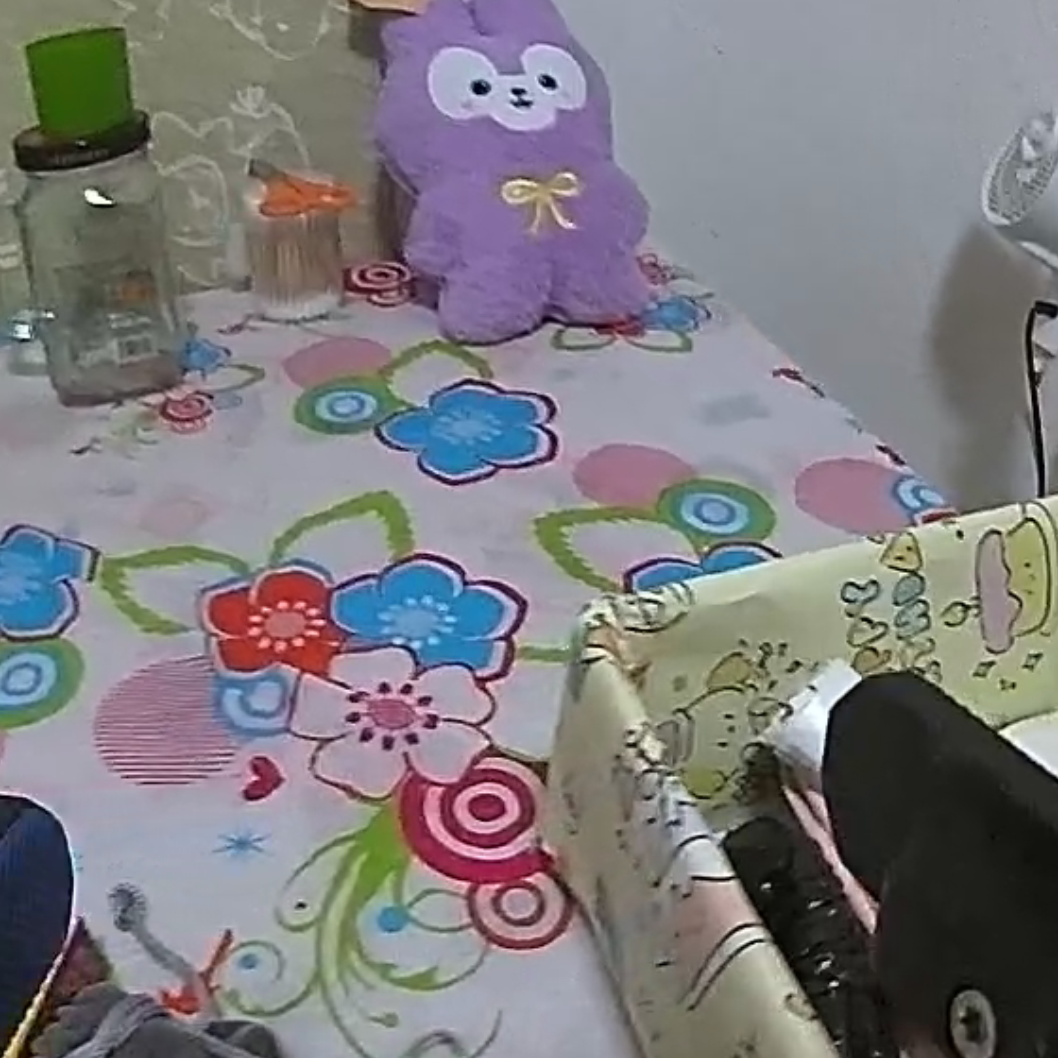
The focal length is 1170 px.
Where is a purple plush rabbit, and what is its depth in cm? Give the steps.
Position in the image: (509, 161)
Opposite edges: (390, 178), (612, 144)
Size in the image = sqrt((612 - 390)^2 + (178 - 144)^2) = 225 px
Real size: about 12.6 cm
Distance from the camera = focal length * real size / size in the image = 1170 * 12.6 / 225 = 65.5 cm
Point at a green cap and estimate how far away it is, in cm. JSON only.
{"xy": [82, 80], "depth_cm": 50.6}
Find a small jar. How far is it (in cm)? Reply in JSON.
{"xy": [297, 250], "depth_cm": 63.7}
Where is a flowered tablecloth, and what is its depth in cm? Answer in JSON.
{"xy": [197, 592], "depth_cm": 43.9}
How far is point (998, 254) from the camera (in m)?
0.916
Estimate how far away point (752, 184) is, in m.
0.809
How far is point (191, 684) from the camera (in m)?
0.393
